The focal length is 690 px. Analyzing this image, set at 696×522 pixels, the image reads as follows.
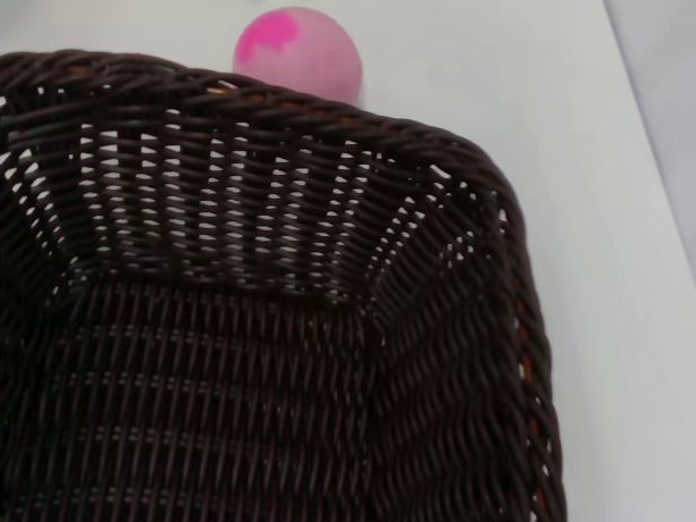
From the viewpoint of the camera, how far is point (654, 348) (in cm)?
35.7

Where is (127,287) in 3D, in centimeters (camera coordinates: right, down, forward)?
(-10.1, 1.2, 31.8)

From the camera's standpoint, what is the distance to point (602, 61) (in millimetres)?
473

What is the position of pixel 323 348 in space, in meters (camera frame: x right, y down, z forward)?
(-0.012, 0.042, 0.326)

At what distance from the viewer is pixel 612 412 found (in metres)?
0.336

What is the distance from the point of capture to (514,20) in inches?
18.85

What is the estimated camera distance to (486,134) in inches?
16.46

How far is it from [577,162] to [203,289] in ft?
0.785

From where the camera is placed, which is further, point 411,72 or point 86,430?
point 411,72

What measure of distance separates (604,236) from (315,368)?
7.40 inches

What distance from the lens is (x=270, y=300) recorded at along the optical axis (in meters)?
0.333

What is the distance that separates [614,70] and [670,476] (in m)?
0.277

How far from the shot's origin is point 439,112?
0.420m

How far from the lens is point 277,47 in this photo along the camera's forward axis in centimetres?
33.2

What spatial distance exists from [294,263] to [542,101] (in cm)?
22.0

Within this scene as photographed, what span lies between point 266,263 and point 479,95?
0.652ft

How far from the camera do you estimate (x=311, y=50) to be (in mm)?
335

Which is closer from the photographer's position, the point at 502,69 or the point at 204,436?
the point at 204,436

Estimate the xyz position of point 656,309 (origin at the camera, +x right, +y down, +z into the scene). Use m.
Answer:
(0.166, 0.026, 0.370)

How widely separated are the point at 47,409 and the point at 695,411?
300 millimetres

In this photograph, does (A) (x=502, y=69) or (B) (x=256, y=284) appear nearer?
(B) (x=256, y=284)
